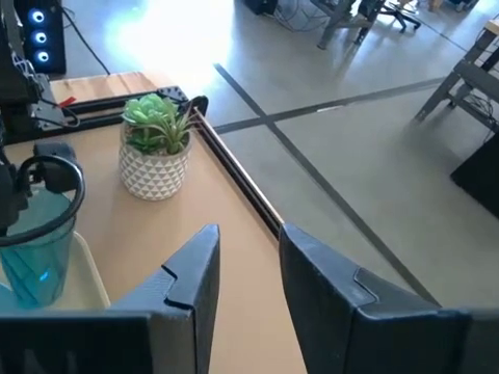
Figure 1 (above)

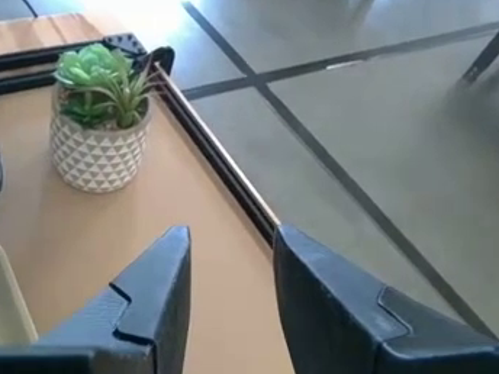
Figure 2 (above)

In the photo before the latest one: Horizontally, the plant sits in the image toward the left.
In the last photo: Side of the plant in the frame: left.
